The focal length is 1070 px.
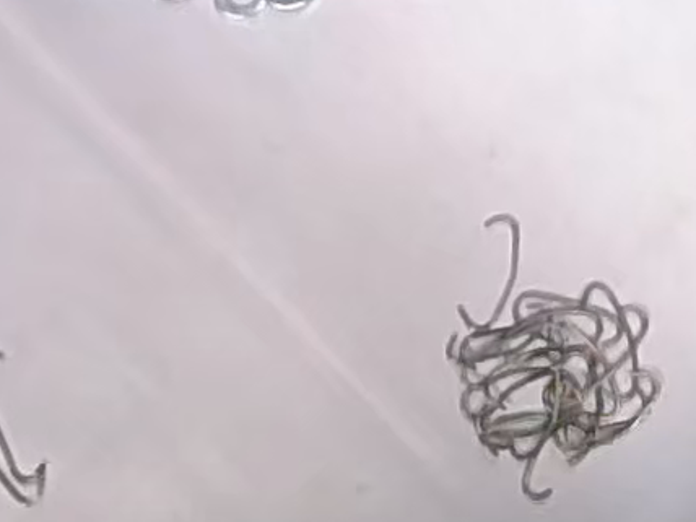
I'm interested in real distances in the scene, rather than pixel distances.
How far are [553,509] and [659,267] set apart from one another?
0.080 metres

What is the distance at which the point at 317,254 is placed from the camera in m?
0.335

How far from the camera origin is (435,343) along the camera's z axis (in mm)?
326

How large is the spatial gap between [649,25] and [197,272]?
0.160 m

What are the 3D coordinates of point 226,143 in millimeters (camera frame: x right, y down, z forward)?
(-37, -36, 343)

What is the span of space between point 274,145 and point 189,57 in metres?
0.040

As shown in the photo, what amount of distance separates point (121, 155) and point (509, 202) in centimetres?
12.2

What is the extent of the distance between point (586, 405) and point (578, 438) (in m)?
0.010

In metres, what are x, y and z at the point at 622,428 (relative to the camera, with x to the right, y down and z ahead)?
(0.083, 0.051, 0.315)

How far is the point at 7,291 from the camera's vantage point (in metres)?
0.355

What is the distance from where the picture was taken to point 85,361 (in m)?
0.347

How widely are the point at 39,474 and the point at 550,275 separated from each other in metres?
0.170

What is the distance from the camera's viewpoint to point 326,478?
0.333 m

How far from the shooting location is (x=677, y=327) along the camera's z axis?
314 millimetres

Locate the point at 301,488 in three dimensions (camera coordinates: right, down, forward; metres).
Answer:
(-0.013, 0.070, 0.334)

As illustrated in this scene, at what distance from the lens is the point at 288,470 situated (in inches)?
13.21

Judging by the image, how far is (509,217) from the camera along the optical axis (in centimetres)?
32.6

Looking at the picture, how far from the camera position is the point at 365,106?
337mm
